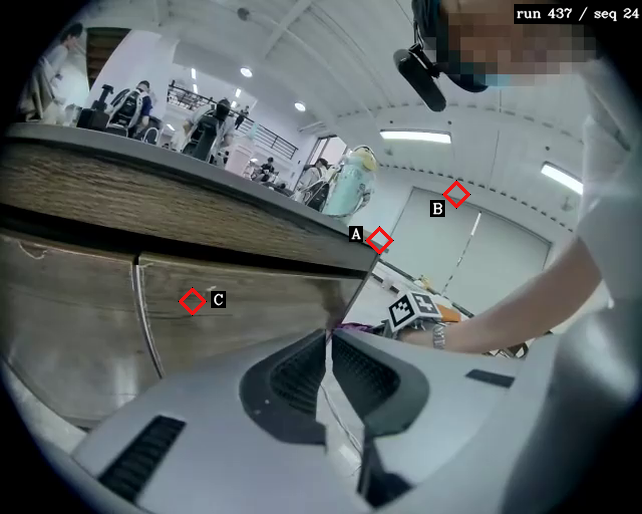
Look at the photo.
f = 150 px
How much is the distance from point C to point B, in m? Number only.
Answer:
4.23
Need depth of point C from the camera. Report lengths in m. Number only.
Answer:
0.13
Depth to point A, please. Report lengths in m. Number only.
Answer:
3.72
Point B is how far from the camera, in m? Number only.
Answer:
2.61
